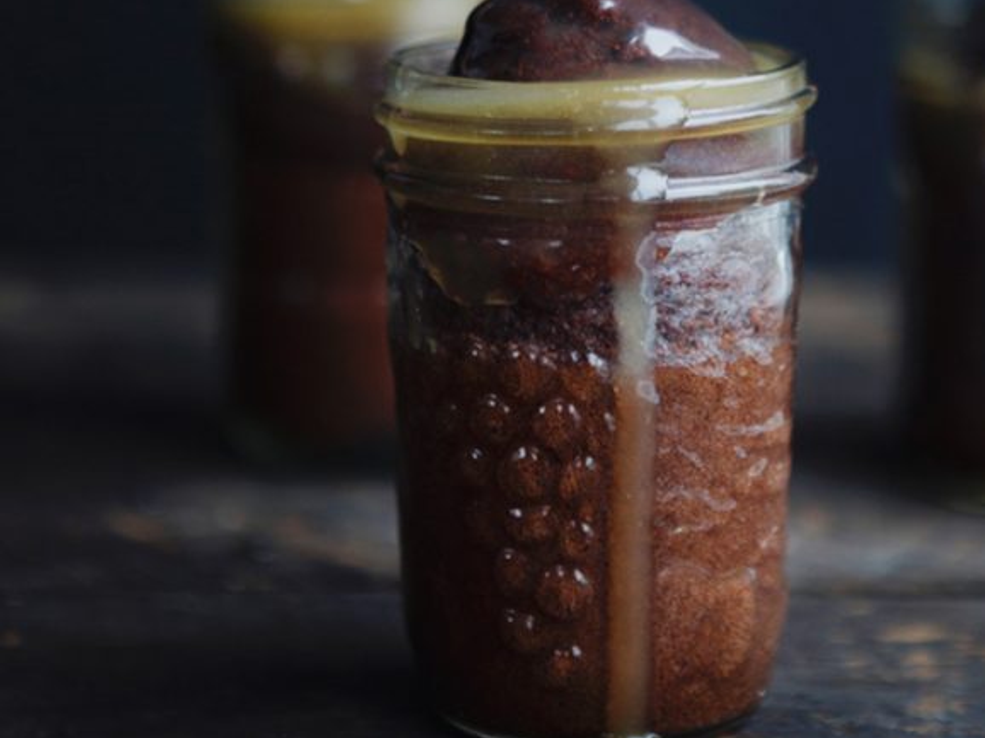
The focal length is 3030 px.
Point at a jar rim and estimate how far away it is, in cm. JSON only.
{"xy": [585, 101], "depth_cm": 45.6}
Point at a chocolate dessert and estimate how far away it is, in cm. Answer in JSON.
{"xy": [597, 363], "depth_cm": 46.0}
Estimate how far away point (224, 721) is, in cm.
48.5
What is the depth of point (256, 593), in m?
0.548
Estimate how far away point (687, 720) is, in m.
0.472
